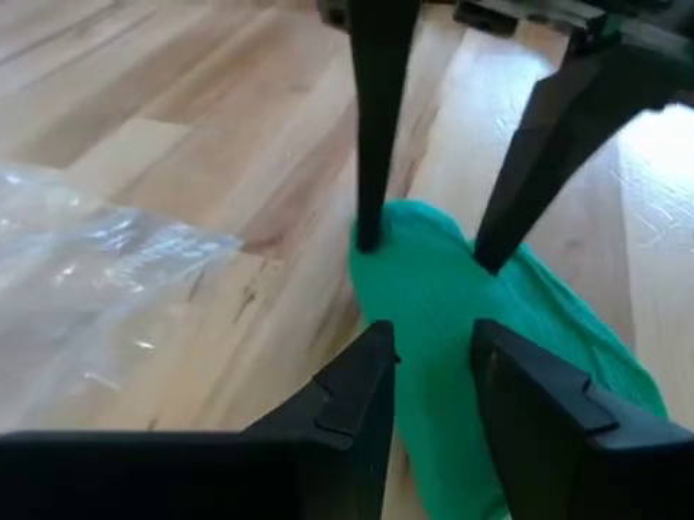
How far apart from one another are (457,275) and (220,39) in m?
0.295

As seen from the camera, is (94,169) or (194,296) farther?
(94,169)

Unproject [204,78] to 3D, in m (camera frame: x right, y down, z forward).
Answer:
(-0.090, -0.115, 0.304)

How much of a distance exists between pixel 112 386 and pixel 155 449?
5.43 inches

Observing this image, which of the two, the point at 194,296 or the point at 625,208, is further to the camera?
the point at 625,208

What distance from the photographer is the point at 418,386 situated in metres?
0.115

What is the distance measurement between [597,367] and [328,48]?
0.277 m

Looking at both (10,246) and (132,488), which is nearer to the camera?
(132,488)

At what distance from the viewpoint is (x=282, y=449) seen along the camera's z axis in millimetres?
35

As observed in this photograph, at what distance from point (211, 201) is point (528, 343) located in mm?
169

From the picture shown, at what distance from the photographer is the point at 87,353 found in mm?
166

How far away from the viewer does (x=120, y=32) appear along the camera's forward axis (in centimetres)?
36.3

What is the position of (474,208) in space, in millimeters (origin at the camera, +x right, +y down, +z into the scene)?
(58, -23, 206)

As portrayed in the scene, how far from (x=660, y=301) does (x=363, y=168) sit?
0.125 meters

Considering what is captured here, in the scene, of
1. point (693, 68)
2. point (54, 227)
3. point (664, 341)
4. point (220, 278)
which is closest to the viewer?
point (693, 68)

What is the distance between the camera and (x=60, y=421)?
149 mm

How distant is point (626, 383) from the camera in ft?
0.452

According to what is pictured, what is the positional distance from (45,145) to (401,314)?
231mm

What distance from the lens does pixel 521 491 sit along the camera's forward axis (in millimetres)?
73

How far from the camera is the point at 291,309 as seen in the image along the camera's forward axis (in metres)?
0.174

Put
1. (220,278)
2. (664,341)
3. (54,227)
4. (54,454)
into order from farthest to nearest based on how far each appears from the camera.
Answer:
1. (54,227)
2. (220,278)
3. (664,341)
4. (54,454)

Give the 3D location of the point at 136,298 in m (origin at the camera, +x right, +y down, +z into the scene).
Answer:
(-0.079, 0.015, 0.182)

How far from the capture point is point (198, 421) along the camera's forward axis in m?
0.147
